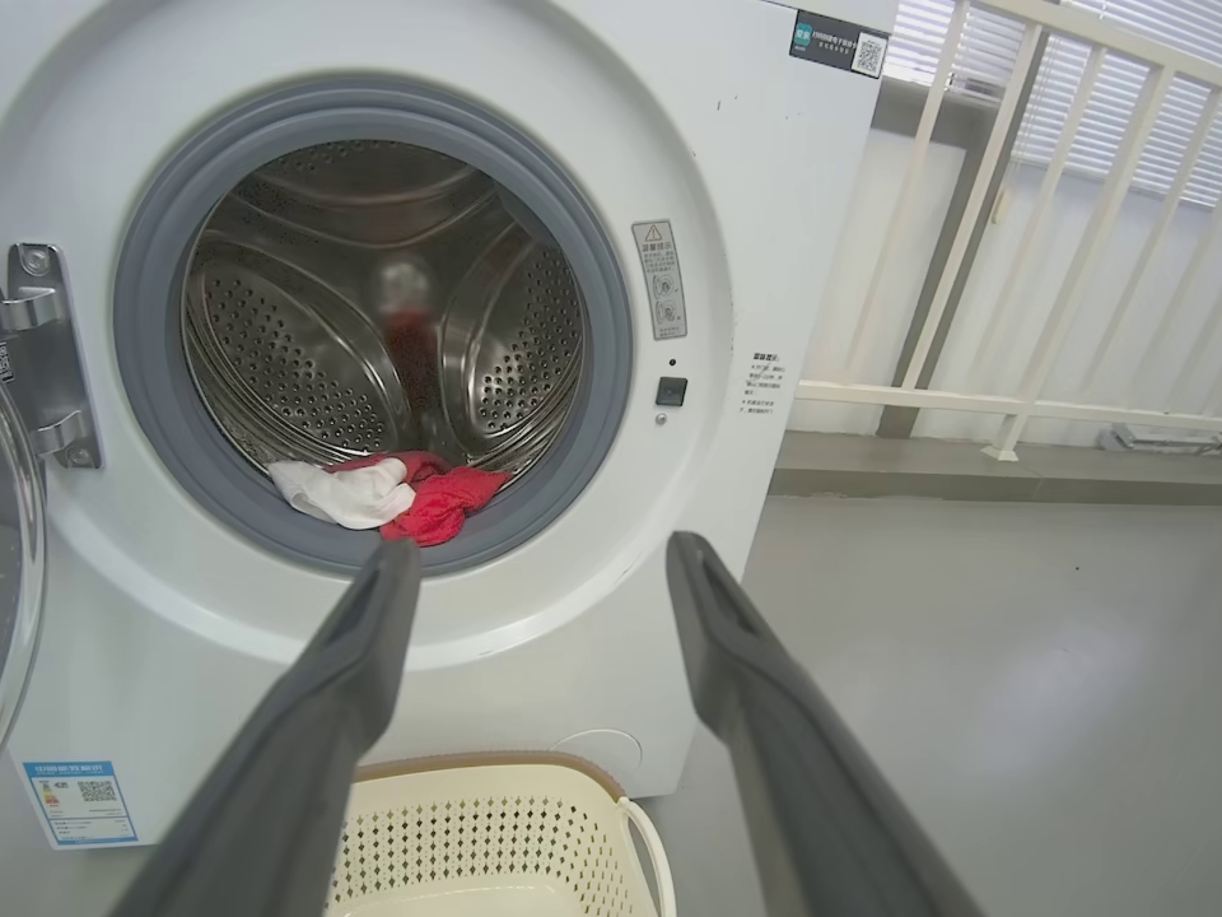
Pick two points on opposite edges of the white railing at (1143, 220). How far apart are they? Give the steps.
Actual size ~ 87.0 cm
Edge pixels: (1085, 421), (1191, 55)
Size in the image = sqrt((1191 - 1085)**2 + (421 - 55)**2) = 381 px
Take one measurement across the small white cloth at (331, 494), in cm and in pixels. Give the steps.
Actual size ~ 10.3 cm
Edge pixels: (283, 496), (414, 493)
Size in the image = sqrt((414 - 283)**2 + (496 - 493)**2) = 131 px
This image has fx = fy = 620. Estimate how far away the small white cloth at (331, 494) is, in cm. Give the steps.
Distance from the camera = focal length * actual size / size in the image = 620 * 10.3 / 131 = 48.7 cm
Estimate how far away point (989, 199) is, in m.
1.422
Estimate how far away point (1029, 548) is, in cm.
136.4
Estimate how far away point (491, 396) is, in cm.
80.6
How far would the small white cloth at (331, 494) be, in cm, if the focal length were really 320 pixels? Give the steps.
Distance from the camera = focal length * actual size / size in the image = 320 * 10.3 / 131 = 25.2 cm
